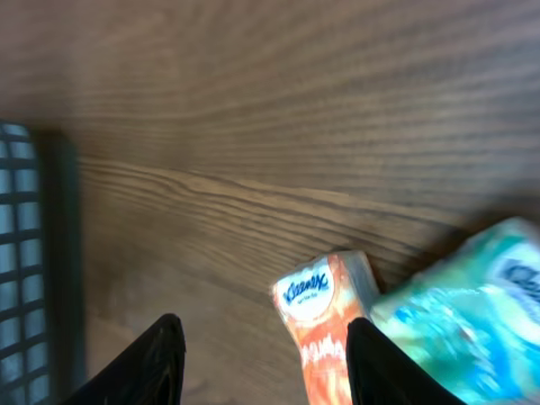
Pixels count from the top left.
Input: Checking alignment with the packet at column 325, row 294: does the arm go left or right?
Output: right
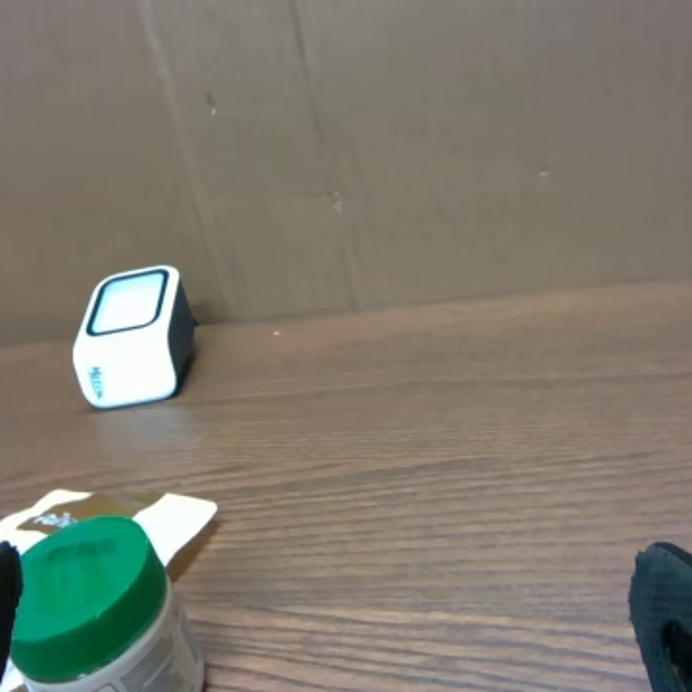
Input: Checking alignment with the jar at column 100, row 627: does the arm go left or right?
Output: left
